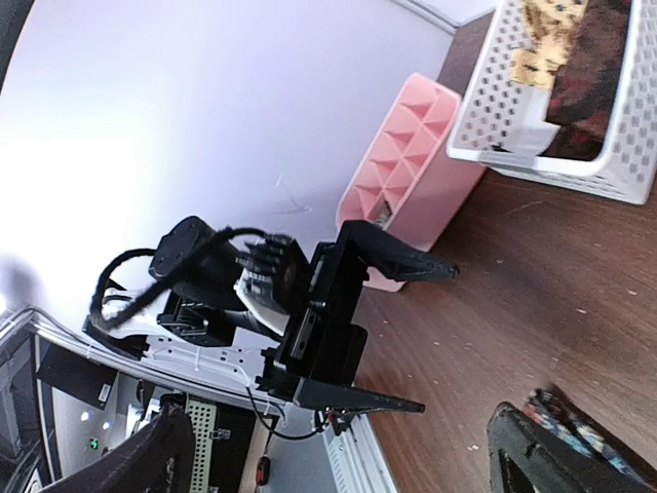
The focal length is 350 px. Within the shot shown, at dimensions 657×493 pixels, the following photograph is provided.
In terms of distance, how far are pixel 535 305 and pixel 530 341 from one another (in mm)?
33

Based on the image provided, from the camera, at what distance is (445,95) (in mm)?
429

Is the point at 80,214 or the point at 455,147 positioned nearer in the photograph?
the point at 455,147

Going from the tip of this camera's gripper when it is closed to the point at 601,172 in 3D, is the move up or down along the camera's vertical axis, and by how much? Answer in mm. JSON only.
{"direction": "up", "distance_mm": 100}

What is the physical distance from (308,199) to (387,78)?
0.313 m

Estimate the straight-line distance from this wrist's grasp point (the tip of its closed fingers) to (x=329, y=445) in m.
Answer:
0.540

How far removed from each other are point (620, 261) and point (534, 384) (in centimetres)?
12.5

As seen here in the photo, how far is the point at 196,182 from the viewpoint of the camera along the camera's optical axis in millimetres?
665

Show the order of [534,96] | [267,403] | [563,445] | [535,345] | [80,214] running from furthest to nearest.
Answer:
1. [267,403]
2. [80,214]
3. [534,96]
4. [535,345]
5. [563,445]

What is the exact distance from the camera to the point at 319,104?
0.674m

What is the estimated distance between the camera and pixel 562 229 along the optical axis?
273 mm

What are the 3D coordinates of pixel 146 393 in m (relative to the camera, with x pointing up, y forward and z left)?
(-0.426, 0.831, 0.534)

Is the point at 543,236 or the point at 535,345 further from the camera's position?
the point at 543,236

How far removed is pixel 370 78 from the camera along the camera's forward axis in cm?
67.7

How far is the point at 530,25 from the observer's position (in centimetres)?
31.2

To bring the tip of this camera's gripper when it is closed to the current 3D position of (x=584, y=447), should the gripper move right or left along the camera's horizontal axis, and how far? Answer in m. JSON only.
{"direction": "right", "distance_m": 0.177}

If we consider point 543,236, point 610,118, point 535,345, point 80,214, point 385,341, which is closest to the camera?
point 610,118

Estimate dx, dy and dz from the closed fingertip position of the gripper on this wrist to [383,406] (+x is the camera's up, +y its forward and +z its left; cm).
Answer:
(-4.9, 11.3, -3.0)

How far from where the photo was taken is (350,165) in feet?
2.352

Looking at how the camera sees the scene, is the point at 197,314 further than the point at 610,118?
Yes

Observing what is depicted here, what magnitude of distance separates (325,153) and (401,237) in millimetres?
326

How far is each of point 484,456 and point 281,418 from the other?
2.213 ft

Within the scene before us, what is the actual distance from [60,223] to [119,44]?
410 millimetres

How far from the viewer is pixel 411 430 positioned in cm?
37.5

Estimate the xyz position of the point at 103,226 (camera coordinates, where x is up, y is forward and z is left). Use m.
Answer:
(0.039, 0.642, 0.500)

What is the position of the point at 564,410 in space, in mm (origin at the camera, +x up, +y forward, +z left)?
(-129, 209, -180)

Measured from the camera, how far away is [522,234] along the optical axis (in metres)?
0.322
